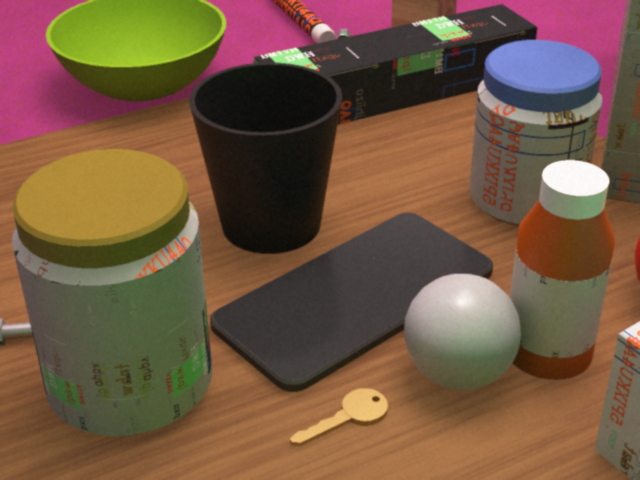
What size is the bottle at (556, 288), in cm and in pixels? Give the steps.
Physical span ≈ 11.2 cm
Edge pixels: (541, 377), (579, 161)
Span in pixels = √((579 - 541)² + (377 - 161)²) = 219 px
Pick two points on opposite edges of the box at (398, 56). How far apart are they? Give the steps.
Physical span ≈ 6.1 cm
Edge pixels: (392, 27), (409, 106)
Span in pixels = √((409 - 392)² + (106 - 27)²) = 81 px
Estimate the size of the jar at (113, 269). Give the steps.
Physical span ≈ 13.3 cm
Edge pixels: (87, 152), (149, 430)
Span in pixels = √((149 - 87)² + (430 - 152)²) = 285 px
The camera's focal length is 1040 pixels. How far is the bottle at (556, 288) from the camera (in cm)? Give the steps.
Depth = focal length · physical span / span in pixels = 1040 · 11.2 / 219 = 53.2 cm
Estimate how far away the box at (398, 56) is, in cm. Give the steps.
Depth = focal length · physical span / span in pixels = 1040 · 6.1 / 81 = 78.3 cm
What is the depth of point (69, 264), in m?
0.43
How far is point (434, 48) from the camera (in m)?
0.74
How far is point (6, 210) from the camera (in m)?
0.65
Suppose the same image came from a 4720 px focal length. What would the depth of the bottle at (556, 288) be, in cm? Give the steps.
Depth = focal length · physical span / span in pixels = 4720 · 11.2 / 219 = 241.4 cm
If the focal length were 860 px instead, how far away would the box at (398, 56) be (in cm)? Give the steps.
Depth = focal length · physical span / span in pixels = 860 · 6.1 / 81 = 64.8 cm
